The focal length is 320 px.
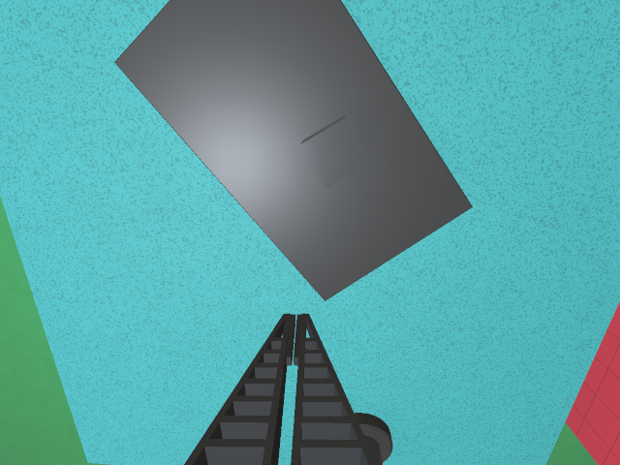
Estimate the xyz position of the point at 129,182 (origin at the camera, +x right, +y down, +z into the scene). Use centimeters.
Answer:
(-19.2, -5.3, 34.0)

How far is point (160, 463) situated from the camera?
1.657ft

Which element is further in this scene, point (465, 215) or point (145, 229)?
point (145, 229)

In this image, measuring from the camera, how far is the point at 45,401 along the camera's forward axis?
1.721 meters

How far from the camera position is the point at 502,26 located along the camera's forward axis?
27.4cm

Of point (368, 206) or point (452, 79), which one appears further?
point (452, 79)

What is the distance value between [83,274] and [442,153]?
42.7cm

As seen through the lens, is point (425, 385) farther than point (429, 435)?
No

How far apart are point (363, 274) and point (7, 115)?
38.4cm

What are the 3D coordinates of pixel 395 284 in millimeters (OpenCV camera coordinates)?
(99, 60, 370)

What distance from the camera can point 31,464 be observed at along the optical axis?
192.2 centimetres

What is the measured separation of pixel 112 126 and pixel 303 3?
22.7cm

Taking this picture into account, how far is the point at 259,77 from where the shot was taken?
0.224m

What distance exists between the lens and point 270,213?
0.260m

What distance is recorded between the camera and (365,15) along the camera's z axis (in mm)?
276

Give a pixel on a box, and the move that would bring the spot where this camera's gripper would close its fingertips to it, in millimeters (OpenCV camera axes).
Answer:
(279, 98), offset (-15, -139, 64)

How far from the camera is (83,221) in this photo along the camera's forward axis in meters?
0.359

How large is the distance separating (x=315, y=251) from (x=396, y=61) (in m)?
0.185
